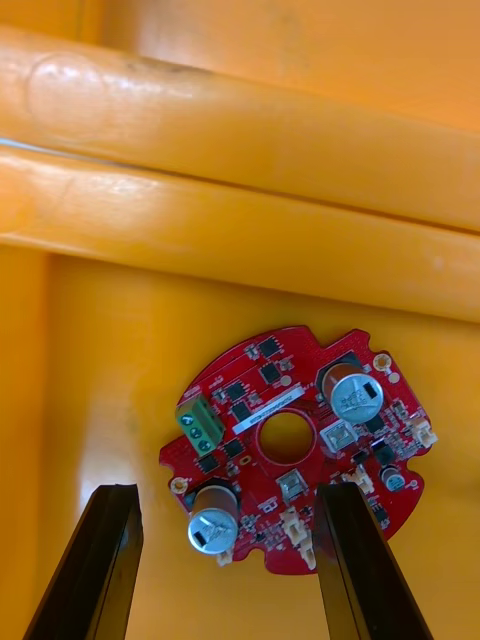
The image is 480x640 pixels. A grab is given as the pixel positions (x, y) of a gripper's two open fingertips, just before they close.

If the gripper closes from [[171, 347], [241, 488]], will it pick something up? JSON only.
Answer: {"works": false, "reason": "blocked"}

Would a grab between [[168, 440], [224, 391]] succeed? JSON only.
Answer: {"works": true}

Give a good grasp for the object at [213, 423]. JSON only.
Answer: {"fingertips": [[162, 446], [243, 398]]}

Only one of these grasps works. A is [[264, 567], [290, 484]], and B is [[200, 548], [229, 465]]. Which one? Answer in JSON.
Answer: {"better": "B", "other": "misses"}

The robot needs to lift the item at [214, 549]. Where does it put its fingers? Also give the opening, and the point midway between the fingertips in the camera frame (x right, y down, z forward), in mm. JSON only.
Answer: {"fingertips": [[161, 501], [267, 512]], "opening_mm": 38, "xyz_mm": [-6, 71, 141]}

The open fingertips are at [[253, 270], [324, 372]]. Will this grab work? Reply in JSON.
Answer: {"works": false, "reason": "finger_hits_object"}

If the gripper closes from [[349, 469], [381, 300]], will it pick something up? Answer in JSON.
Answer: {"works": true}

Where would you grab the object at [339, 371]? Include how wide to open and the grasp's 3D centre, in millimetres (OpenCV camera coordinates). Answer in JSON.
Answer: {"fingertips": [[299, 419], [391, 350]], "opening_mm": 39, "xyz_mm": [39, 26, 133]}

